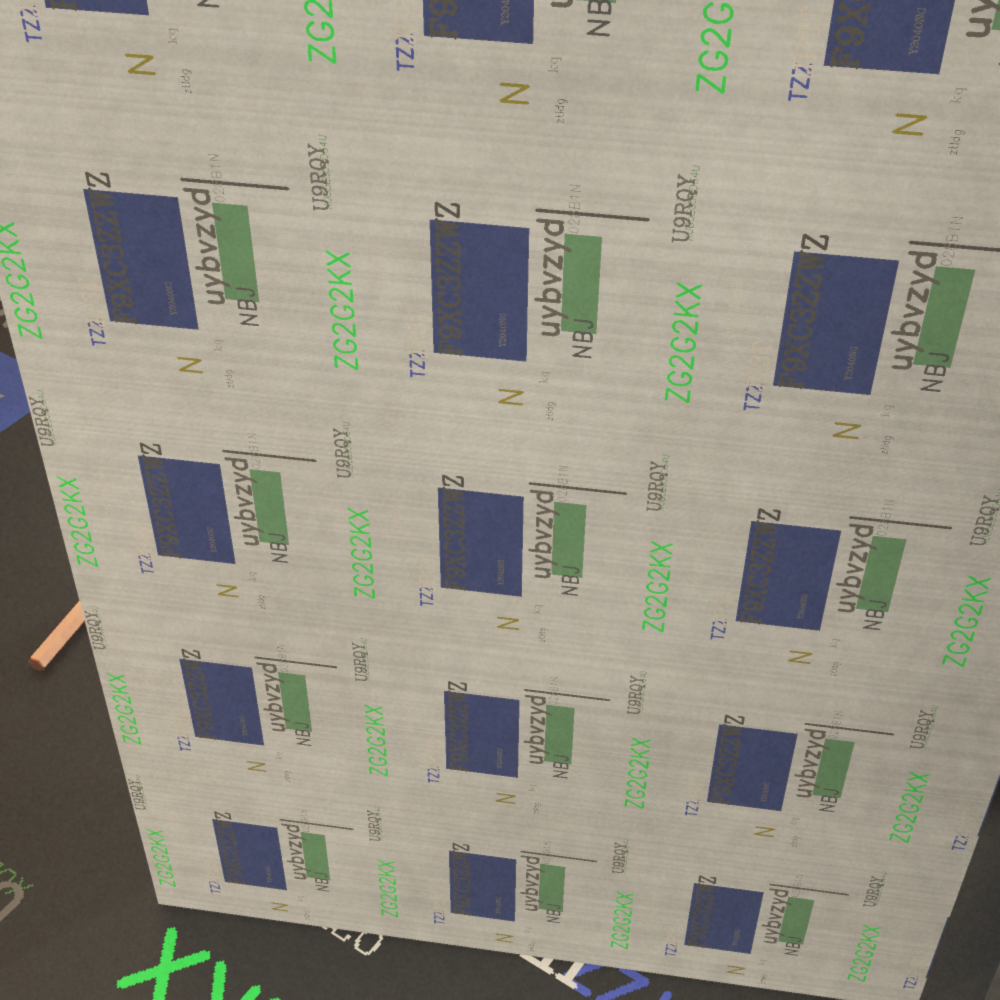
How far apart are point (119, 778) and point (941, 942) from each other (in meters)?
0.24

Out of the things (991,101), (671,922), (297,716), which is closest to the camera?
(991,101)

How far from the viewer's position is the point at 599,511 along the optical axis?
29.9 cm

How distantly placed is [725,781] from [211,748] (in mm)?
123

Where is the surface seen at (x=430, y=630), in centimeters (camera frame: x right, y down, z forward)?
(-1.5, 2.8, 32.9)

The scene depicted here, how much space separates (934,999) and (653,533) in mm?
181

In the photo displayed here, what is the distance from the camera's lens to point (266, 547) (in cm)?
32.0

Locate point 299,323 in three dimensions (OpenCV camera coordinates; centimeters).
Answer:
(-3.6, -3.2, 27.9)

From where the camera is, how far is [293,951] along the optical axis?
0.41 metres

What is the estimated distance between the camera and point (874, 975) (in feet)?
1.29

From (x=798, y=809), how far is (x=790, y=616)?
0.208 ft

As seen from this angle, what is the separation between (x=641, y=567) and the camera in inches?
12.09

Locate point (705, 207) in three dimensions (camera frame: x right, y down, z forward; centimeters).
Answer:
(3.3, -4.8, 25.0)

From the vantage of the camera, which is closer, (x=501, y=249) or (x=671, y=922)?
(x=501, y=249)

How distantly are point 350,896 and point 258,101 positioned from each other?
0.23 meters

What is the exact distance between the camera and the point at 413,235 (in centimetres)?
26.2

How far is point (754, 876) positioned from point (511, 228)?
0.613 feet

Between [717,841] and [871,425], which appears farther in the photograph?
[717,841]

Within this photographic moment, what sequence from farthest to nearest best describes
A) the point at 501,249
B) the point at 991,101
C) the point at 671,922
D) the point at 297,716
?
1. the point at 671,922
2. the point at 297,716
3. the point at 501,249
4. the point at 991,101

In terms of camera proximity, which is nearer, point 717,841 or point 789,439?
point 789,439

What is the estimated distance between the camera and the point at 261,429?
0.977 feet

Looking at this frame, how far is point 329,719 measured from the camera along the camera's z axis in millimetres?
355

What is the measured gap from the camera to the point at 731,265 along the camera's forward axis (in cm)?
25.7
